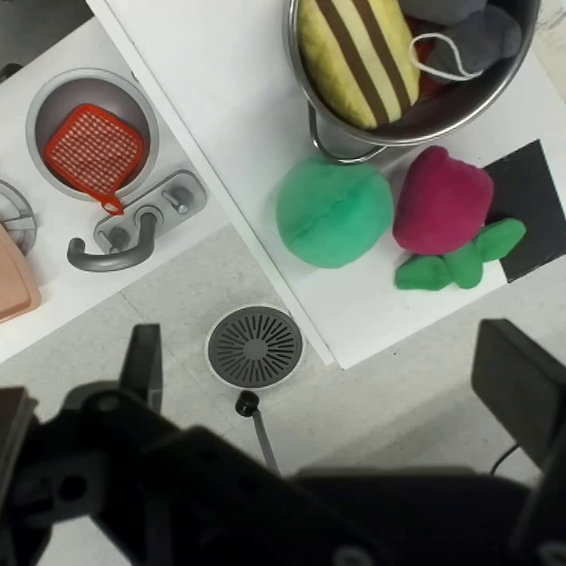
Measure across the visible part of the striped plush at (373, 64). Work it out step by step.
True span: about 5.3 cm
Edges: (306, 64), (412, 64)
Span in pixels = 412 - 306 = 106 px
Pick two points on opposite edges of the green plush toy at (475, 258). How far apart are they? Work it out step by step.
True span: about 8.4 cm
Edges: (402, 289), (521, 239)
Span in pixels = sqrt((521 - 402)^2 + (289 - 239)^2) = 129 px
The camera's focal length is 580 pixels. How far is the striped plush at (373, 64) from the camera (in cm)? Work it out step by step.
Depth = focal length * true span / span in pixels = 580 * 5.3 / 106 = 29.0 cm
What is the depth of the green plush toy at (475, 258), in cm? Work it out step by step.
Depth = focal length * true span / span in pixels = 580 * 8.4 / 129 = 37.8 cm
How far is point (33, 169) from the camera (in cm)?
72.8
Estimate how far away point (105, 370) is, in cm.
137.6
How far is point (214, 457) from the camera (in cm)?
9.1
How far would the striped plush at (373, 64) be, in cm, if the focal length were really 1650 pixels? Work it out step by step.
Depth = focal length * true span / span in pixels = 1650 * 5.3 / 106 = 82.5 cm
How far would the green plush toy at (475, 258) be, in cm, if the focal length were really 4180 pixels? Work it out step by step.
Depth = focal length * true span / span in pixels = 4180 * 8.4 / 129 = 272.2 cm
